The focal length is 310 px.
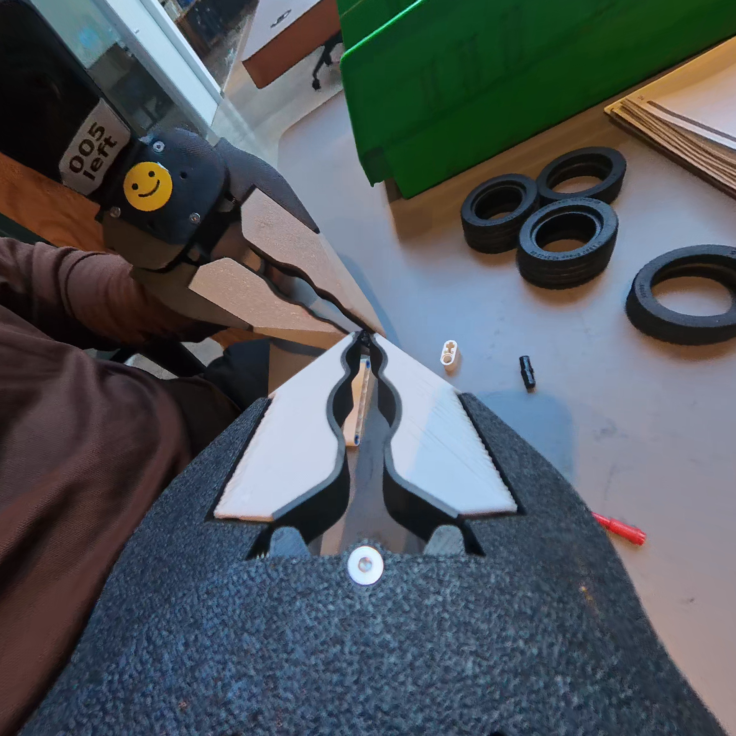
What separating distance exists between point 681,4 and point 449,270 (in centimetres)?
18.0

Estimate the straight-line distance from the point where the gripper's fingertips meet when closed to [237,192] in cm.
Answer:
10.3

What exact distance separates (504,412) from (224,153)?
0.642 feet

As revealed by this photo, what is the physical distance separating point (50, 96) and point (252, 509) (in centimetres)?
15.9

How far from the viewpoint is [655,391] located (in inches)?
5.06

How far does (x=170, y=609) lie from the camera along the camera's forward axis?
46 millimetres

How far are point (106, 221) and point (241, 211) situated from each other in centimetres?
6.8

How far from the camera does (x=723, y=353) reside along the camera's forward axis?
0.406 feet

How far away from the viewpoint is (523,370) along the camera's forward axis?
0.495 feet

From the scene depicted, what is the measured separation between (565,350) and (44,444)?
323mm

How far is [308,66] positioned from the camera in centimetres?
276.4

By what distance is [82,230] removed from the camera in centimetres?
59.4

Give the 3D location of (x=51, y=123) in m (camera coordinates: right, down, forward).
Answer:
(-0.117, -0.091, 0.114)

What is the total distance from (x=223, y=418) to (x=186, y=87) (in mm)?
4810

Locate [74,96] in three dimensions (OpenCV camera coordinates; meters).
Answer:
(-0.111, -0.102, 0.116)

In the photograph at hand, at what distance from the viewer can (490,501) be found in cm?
6.6

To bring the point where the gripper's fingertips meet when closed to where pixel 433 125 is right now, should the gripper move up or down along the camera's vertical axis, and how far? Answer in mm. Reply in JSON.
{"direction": "up", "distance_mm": 148}

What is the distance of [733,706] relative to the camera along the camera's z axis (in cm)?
8.9

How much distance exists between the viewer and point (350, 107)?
19.0 cm

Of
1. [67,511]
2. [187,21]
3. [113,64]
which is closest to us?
[67,511]

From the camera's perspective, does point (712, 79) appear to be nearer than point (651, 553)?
No

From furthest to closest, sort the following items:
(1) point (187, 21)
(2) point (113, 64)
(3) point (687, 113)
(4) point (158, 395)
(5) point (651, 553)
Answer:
(1) point (187, 21) > (2) point (113, 64) > (4) point (158, 395) > (3) point (687, 113) > (5) point (651, 553)

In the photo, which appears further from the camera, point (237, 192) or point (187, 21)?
point (187, 21)

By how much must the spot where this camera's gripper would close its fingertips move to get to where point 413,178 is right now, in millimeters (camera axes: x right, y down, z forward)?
(36, -132, 85)

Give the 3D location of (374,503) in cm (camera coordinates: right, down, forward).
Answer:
(0.3, 7.0, 16.1)

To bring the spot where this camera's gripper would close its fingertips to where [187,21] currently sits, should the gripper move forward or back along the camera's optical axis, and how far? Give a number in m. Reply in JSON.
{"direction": "forward", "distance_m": 3.763}
